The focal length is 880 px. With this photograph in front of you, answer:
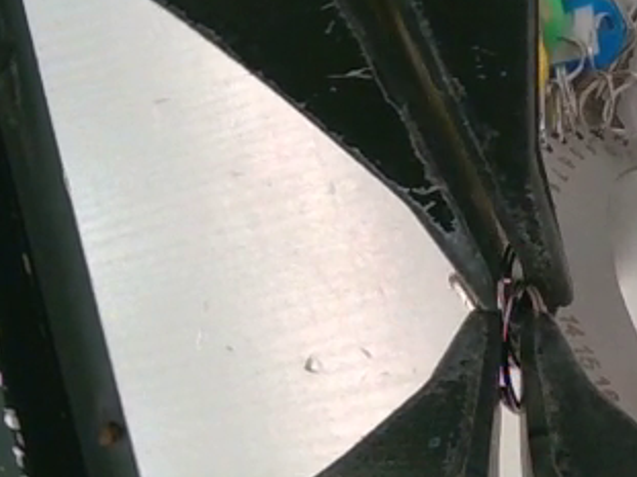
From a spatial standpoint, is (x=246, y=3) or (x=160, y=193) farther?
(x=160, y=193)

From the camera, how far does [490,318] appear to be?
13.6 centimetres

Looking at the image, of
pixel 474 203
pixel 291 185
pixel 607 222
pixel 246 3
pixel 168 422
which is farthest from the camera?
pixel 168 422

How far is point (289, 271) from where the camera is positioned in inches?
11.16

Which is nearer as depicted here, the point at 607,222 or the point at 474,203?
the point at 474,203

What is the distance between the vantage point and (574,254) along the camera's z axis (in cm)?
24.2

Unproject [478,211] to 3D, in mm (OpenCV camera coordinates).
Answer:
(25, -4, 134)

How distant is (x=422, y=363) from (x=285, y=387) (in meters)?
0.046

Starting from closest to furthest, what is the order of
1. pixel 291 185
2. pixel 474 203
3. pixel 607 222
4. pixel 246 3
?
1. pixel 246 3
2. pixel 474 203
3. pixel 607 222
4. pixel 291 185

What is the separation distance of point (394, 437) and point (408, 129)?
0.045 metres

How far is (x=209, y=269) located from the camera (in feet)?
0.967

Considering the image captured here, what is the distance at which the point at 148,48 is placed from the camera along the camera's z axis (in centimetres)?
29.5

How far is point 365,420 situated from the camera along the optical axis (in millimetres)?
279

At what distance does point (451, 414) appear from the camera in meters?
0.096

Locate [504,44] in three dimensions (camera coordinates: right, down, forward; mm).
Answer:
(24, -25, 110)

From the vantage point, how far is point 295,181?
280 millimetres

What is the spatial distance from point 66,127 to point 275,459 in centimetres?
12.7

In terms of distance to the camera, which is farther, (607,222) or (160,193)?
(160,193)

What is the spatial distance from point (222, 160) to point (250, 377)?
2.73 inches

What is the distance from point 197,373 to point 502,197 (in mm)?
188

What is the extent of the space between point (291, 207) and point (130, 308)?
0.219ft

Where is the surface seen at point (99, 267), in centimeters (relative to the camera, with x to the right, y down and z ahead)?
(-6.9, 0.9, 31.1)

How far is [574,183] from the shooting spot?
0.799 ft
